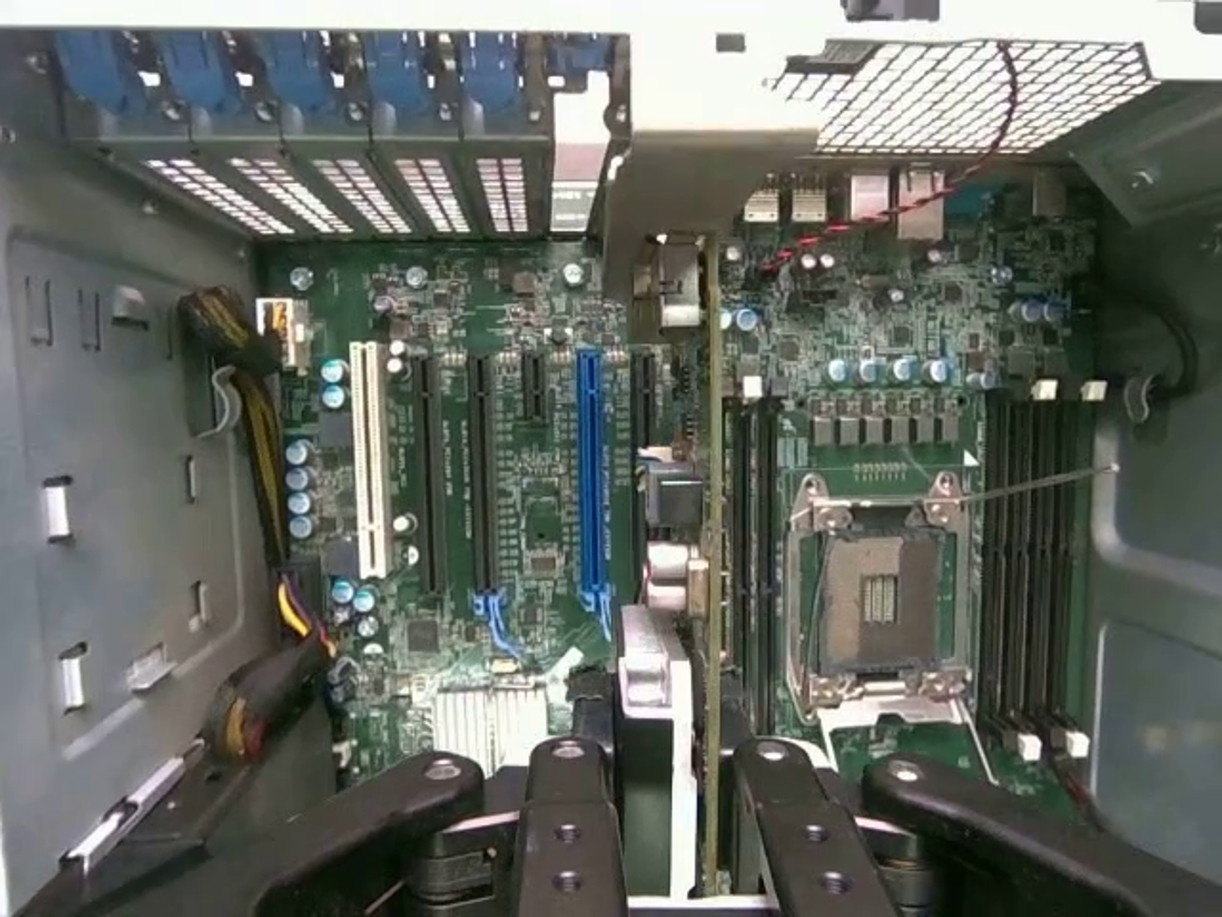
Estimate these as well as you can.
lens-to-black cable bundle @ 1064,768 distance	30 cm
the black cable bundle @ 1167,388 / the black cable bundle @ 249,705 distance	33 cm
